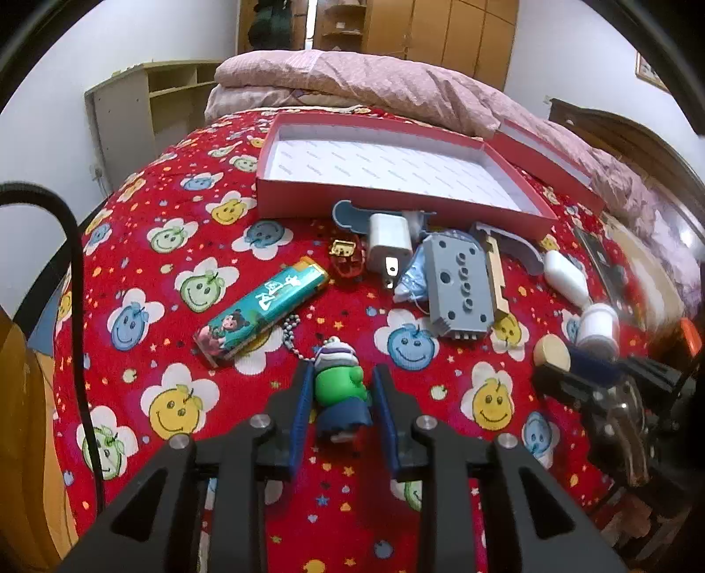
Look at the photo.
(1) At what distance from the camera does the spot at (274, 365) appear? Answer in meters.
Solution: 0.127 meters
(2) Could you check which is nearer to the camera, the empty red box at (397, 194) or the folded pink quilt at (375, 84)?
Solution: the empty red box
(3) Now determine: the spot at (201, 318) or the green toy figure keychain at (342, 388), which is farther from the camera?
Solution: the spot at (201, 318)
(4) Is the spot at (349, 414) out past 0.2 meters from the camera?
Solution: nope
(5) In this picture, how far from the camera is the spot at (166, 454)? Answer in meters.
Solution: 0.057 meters
(6) What's the range from the camera to the spot at (199, 389)? Answer in meters.
Solution: 0.112 meters
(7) Which has more distance from the camera: the spot at (367, 148) or the spot at (406, 485)?
Solution: the spot at (367, 148)
